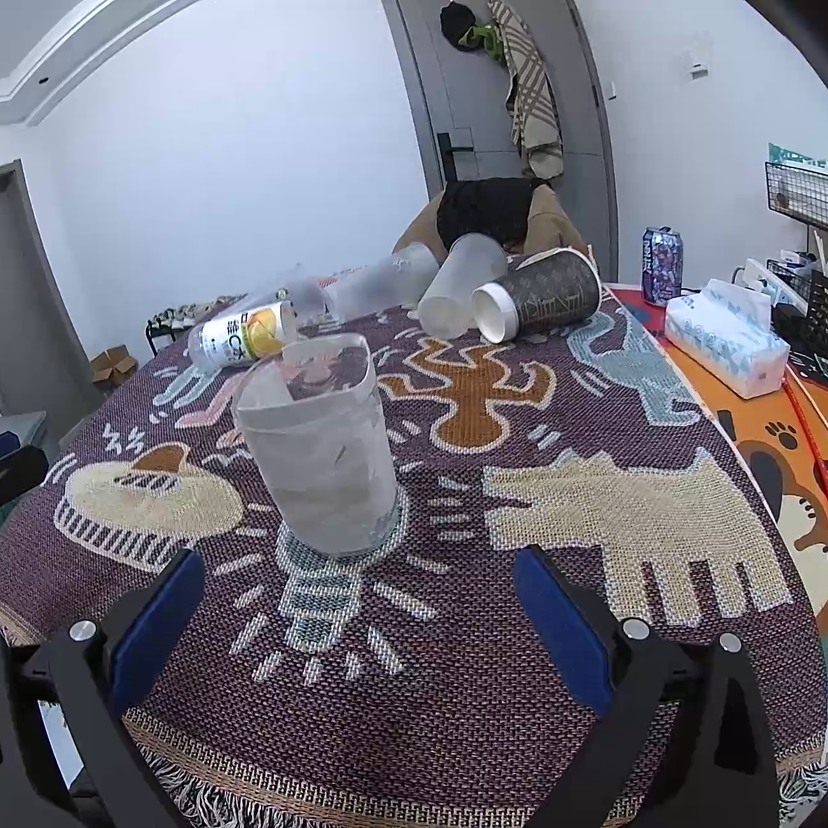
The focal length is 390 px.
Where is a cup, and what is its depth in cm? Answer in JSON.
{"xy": [309, 418], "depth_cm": 15.5}
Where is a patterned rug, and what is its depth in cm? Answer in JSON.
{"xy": [390, 685], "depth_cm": 15.0}
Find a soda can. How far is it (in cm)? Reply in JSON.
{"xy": [663, 245], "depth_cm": 36.2}
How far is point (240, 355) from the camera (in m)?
0.453
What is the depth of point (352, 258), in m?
1.785
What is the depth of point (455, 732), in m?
0.125
